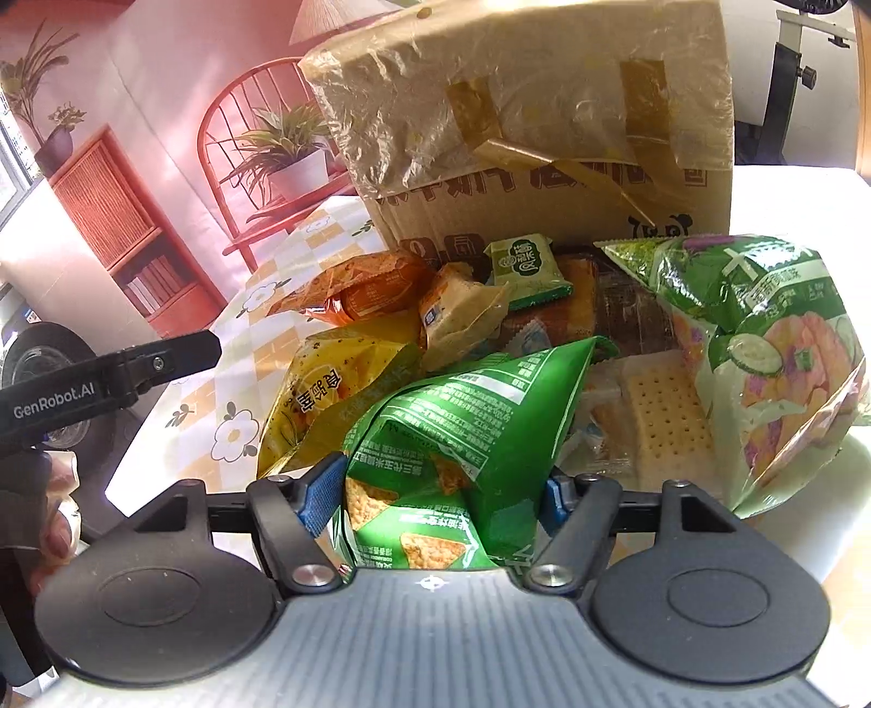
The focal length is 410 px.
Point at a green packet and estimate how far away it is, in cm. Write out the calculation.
Position in the image: (524, 261)
Edge pixels: (493, 279), (556, 262)
Span in pixels = √((556 - 493)² + (279 - 262)²) = 65 px
True span ≈ 4.2 cm
Distance from the camera = focal length · true span / span in pixels = 410 · 4.2 / 65 = 26.5 cm
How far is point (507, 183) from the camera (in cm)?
26.4
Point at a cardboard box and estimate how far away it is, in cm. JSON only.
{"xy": [479, 121], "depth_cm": 23.2}
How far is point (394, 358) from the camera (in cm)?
23.3
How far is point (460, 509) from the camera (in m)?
0.10
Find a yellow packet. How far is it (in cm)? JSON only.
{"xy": [343, 370], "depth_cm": 22.7}
